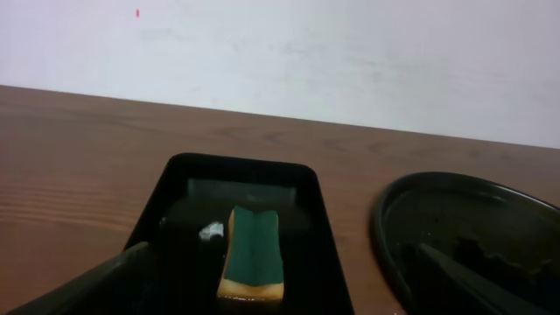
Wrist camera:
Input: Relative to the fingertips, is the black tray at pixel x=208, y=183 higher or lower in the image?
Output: In the image, the black tray at pixel x=208, y=183 appears higher than the fingertips.
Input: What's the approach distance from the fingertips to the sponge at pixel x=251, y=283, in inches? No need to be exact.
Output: Roughly 4 inches.
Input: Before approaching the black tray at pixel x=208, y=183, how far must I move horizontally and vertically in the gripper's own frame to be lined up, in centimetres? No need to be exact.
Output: You'd move 10 centimetres left and 12 centimetres down.
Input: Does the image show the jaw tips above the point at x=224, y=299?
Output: Yes.
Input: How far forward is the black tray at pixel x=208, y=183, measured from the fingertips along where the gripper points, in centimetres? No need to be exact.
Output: Estimated 25 centimetres.
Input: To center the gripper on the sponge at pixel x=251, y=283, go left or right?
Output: Looks like left.
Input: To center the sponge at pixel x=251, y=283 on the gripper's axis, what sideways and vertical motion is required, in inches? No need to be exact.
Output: Move 1 inch left and 5 inches down.
